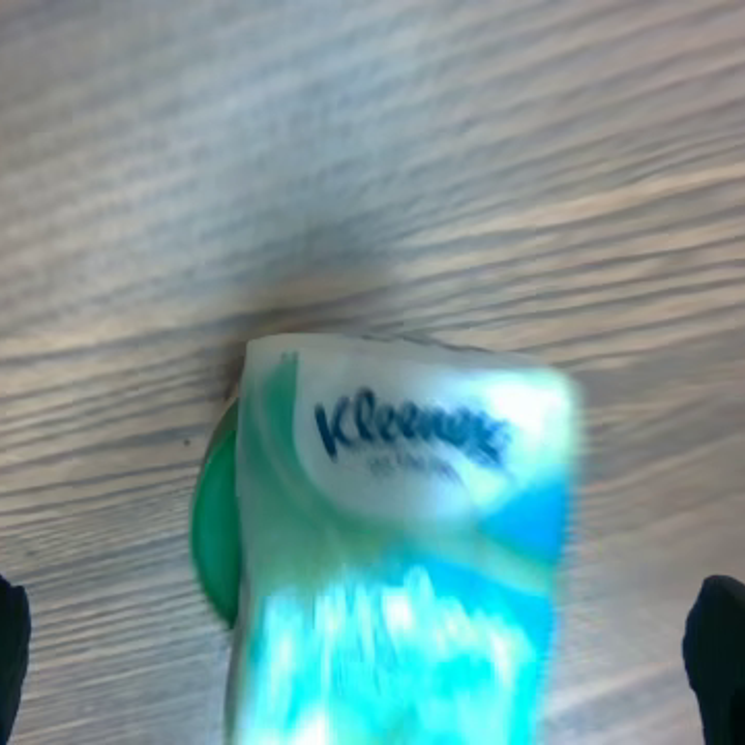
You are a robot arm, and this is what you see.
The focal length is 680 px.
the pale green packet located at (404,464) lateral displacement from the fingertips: Right: 1.1 centimeters.
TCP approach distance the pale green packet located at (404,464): 1.3 centimeters.
